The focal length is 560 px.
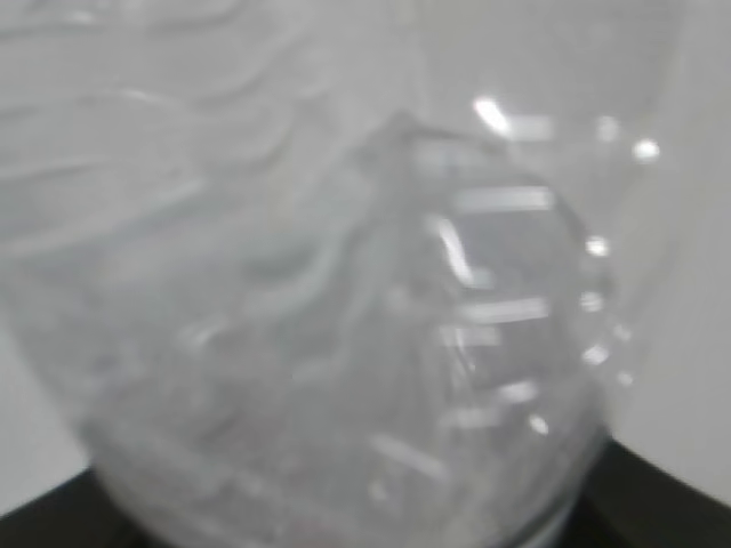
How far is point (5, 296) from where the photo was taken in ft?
0.885

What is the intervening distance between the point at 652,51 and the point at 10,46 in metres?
0.381

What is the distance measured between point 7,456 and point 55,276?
0.296 ft

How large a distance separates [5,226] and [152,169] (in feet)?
0.241

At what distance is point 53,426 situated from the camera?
30.3 centimetres

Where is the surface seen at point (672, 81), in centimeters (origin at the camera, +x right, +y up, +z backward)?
(19.6, 11.1, -36.5)

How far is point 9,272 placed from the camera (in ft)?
0.888

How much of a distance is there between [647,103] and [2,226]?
0.377m

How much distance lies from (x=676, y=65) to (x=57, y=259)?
38.2cm

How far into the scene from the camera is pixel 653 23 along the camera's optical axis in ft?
1.208

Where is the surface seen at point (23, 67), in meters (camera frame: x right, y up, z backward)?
(-0.183, 0.098, -0.299)

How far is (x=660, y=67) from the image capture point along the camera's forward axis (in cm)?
36.6

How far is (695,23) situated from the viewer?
0.366 m

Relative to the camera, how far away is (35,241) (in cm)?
27.4

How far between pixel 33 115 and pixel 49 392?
0.145 meters

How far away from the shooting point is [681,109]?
36.2 centimetres

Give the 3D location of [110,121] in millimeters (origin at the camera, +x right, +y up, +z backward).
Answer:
(-136, 69, -297)

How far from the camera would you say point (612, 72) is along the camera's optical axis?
0.365 metres
